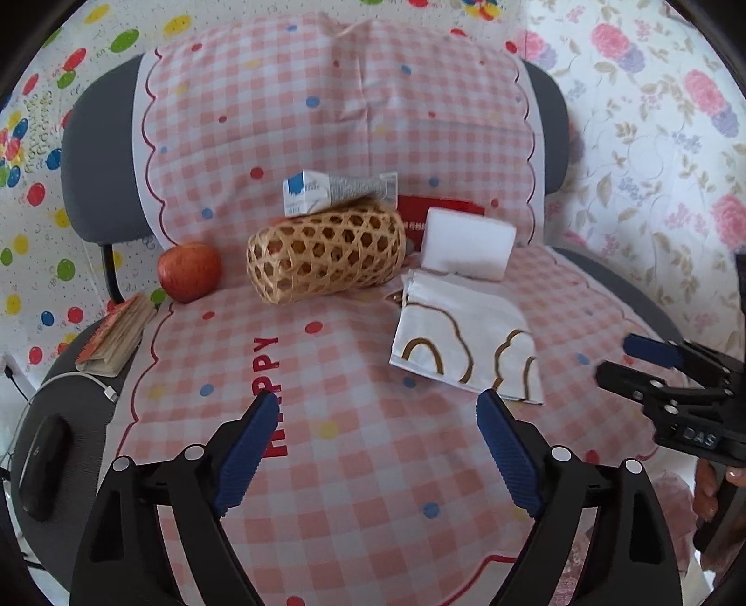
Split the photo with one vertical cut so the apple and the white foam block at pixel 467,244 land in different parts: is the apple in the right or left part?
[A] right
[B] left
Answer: B
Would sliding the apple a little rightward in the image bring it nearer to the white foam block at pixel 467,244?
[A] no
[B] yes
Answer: B
